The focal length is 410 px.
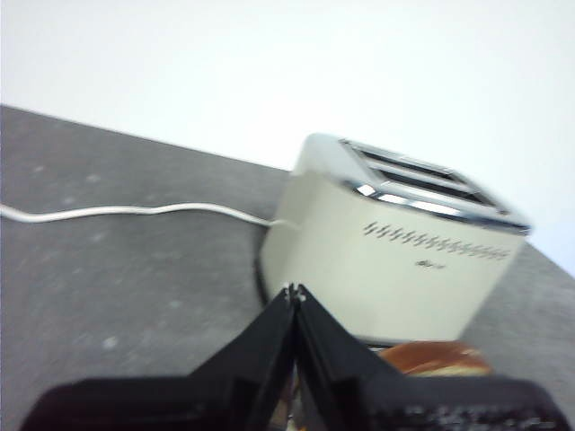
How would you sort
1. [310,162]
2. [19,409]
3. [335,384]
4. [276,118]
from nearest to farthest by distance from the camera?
[335,384]
[19,409]
[310,162]
[276,118]

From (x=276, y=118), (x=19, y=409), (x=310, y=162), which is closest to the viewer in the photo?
(x=19, y=409)

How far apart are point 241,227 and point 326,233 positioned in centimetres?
24.0

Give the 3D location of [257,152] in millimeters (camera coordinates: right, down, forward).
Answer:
(-75, -131, 833)

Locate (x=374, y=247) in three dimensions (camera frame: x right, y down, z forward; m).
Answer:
(0.072, 0.028, 0.365)

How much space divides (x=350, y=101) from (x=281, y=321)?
0.781 meters

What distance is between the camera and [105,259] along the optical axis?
0.426m

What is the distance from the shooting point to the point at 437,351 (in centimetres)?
25.7

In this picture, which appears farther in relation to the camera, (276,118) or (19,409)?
(276,118)

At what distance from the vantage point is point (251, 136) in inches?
31.99

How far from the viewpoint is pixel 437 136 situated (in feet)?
3.053

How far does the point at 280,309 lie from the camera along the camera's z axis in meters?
0.110

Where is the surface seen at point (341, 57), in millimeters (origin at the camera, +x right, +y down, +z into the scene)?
(90, -303, 778)

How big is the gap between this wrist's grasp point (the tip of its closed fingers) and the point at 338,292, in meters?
0.261

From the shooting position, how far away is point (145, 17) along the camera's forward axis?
2.149ft

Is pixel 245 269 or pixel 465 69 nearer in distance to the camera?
pixel 245 269

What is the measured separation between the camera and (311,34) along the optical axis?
0.741 metres

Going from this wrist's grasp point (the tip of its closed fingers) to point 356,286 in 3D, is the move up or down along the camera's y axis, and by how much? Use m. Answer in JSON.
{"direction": "down", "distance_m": 0.040}

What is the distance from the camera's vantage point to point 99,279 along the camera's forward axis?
39.8cm

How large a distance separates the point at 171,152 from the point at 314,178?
0.434 metres

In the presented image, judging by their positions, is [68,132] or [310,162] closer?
[310,162]

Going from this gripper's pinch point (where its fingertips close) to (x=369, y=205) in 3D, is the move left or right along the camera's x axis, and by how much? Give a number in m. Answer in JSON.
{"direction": "right", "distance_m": 0.064}

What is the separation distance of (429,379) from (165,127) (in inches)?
30.20

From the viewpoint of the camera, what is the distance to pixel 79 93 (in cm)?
68.5

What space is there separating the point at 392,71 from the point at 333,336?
81.3 centimetres

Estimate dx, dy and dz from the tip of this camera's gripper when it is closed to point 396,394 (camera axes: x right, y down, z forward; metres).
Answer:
(0.014, -0.003, -0.079)

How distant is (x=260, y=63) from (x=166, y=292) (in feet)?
1.605
